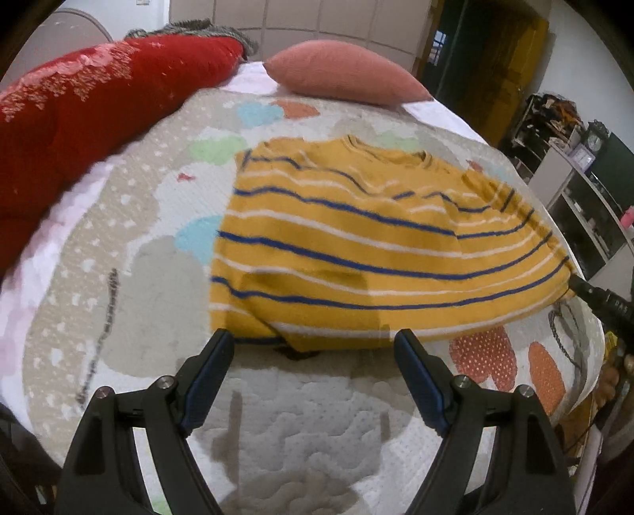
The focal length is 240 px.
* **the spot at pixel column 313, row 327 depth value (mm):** 138
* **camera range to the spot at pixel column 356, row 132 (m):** 0.394
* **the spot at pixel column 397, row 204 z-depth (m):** 0.193
